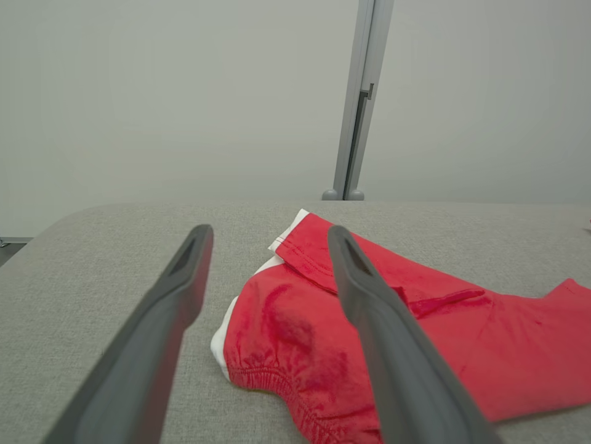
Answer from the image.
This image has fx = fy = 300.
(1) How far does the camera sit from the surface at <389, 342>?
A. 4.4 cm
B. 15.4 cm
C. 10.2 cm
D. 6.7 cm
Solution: D.
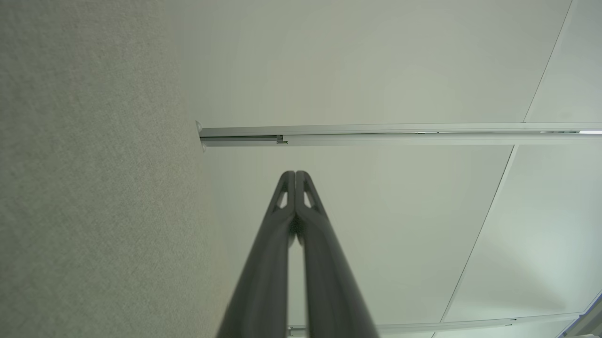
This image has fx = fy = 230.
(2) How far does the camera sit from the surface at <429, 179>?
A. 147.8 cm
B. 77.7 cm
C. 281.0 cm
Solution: B.
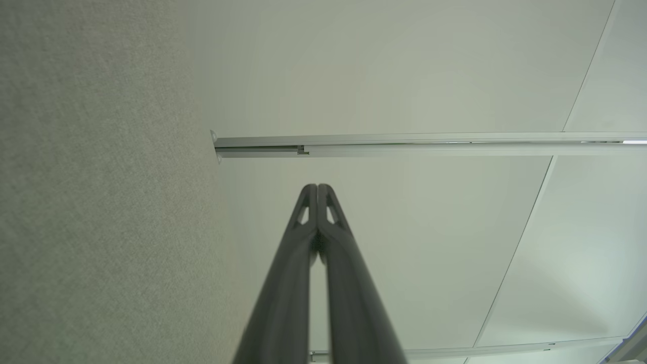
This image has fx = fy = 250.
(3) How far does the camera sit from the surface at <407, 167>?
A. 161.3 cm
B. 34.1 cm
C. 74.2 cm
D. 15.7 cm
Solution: C.
